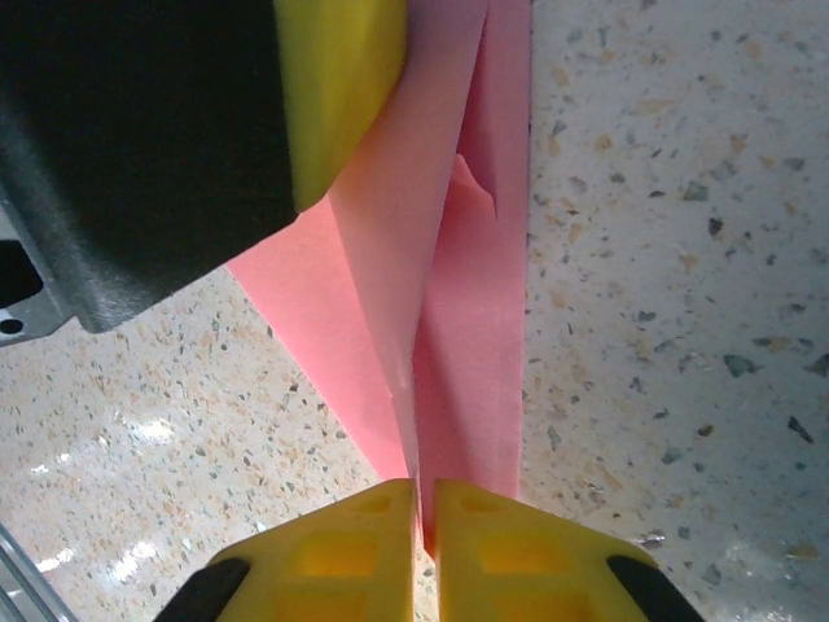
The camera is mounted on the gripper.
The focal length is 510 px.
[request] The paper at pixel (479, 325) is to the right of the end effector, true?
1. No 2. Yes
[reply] 2.
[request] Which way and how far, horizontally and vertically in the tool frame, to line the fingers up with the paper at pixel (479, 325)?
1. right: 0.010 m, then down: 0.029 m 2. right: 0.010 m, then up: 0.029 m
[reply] 2.
